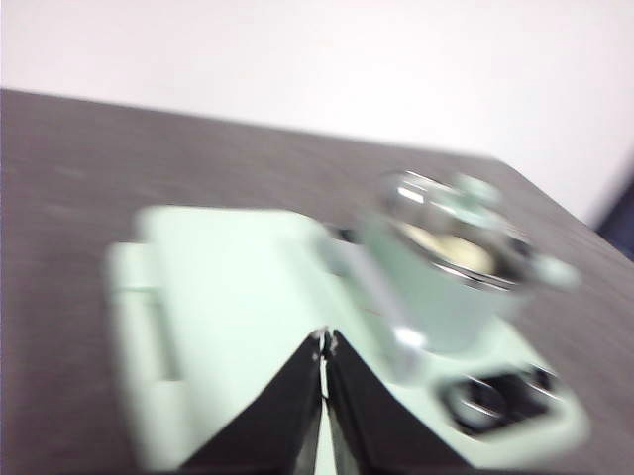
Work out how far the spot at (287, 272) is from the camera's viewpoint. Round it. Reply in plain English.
Estimated at 37 cm.

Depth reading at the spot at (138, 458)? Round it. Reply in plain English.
Approximately 30 cm.

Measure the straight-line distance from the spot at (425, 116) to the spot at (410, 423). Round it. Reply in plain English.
~94 cm

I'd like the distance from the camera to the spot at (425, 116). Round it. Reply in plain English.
Roughly 95 cm.

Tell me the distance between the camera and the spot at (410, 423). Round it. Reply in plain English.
8 cm or so.

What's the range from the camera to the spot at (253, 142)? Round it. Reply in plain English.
Roughly 73 cm from the viewpoint.

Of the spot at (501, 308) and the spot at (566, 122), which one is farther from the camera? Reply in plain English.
The spot at (566, 122), by depth.

